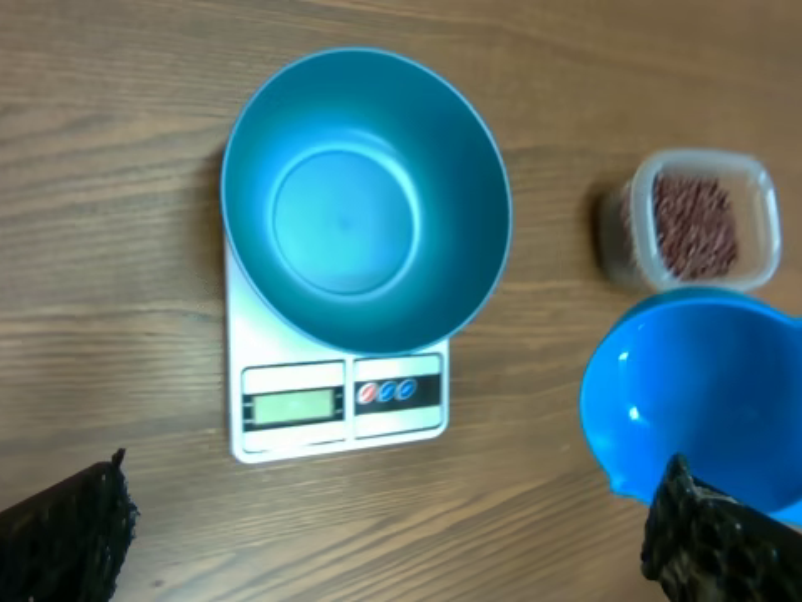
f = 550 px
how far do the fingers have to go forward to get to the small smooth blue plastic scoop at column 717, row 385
around 4 in
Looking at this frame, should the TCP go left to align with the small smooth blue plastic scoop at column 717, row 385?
no
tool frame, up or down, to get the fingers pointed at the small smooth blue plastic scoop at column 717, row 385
down
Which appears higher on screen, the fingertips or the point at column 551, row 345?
the point at column 551, row 345
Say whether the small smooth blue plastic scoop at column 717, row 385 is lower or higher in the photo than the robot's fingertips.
higher
